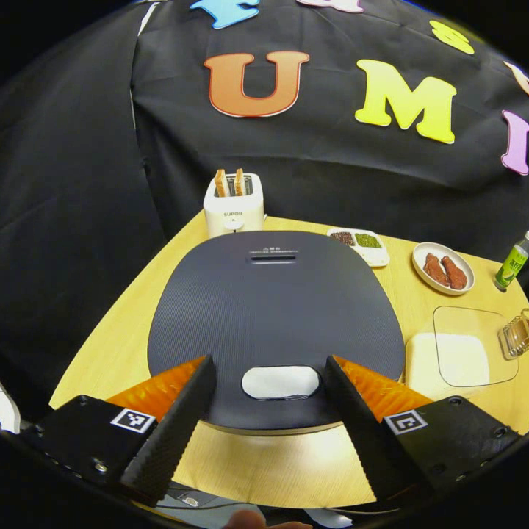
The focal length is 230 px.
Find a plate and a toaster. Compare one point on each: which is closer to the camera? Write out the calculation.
Plate: pixel (425, 248), depth ≈ 55.2 cm
Toaster: pixel (236, 210), depth ≈ 40.6 cm
Depths: 40.6 < 55.2
Closer: toaster
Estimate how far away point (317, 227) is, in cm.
63.4
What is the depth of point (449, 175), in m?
0.546
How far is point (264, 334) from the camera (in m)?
0.168
